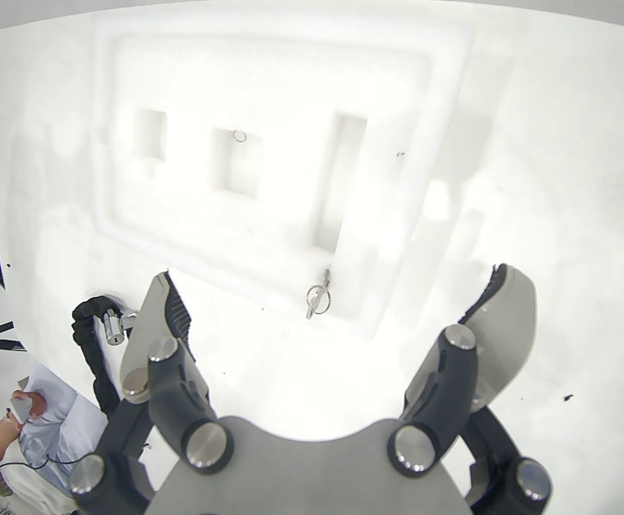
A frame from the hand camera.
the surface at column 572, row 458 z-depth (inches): 7.8
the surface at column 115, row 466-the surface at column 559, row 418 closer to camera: surface at column 115, row 466
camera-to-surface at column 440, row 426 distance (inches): 2.6
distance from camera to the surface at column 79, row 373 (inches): 19.1
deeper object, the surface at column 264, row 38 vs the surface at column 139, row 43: surface at column 139, row 43
